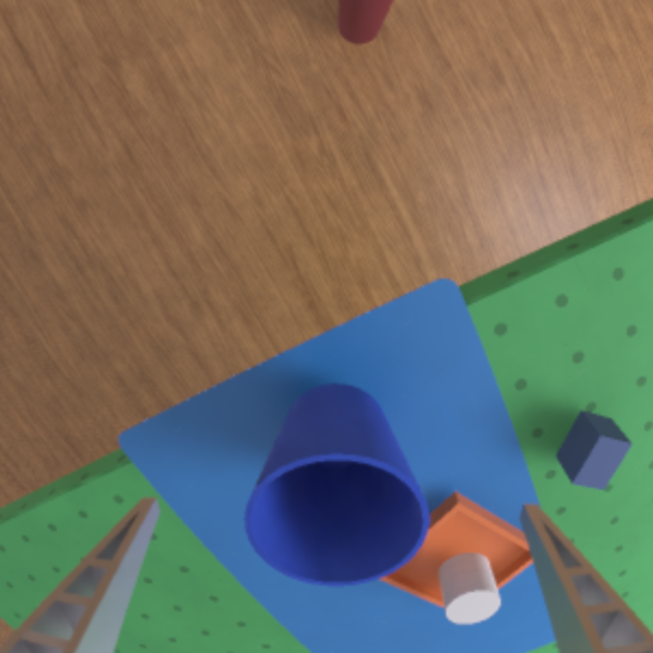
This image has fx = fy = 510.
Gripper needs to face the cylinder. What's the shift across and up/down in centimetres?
right by 8.6cm; down by 19.8cm

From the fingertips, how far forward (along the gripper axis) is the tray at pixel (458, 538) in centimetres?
around 17.1cm

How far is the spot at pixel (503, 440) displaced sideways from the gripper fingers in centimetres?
right by 10.0cm

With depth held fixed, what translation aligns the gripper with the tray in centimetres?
right by 8.1cm; down by 18.2cm

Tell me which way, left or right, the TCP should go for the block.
right

